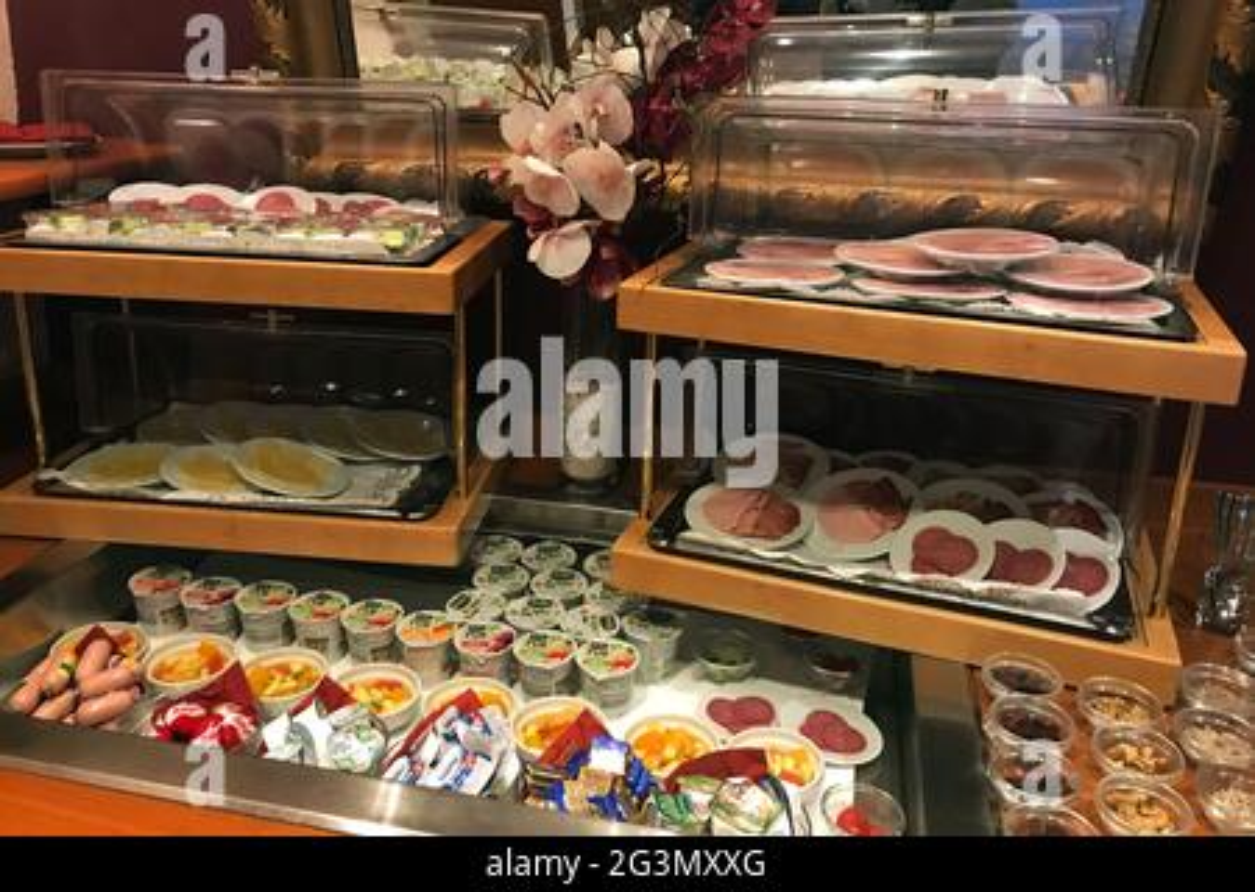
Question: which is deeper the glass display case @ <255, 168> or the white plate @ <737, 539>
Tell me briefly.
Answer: The glass display case, I'd say.

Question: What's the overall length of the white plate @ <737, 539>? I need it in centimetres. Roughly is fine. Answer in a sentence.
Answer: My estimate is 14 cm.

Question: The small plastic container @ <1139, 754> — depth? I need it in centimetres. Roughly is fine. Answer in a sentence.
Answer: It's roughly 147 cm from the lens.

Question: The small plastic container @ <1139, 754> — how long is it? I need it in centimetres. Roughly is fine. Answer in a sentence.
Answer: I make the small plastic container @ <1139, 754> about 9 cm.

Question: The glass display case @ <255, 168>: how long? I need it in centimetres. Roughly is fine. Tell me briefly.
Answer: Roughly 48 cm.

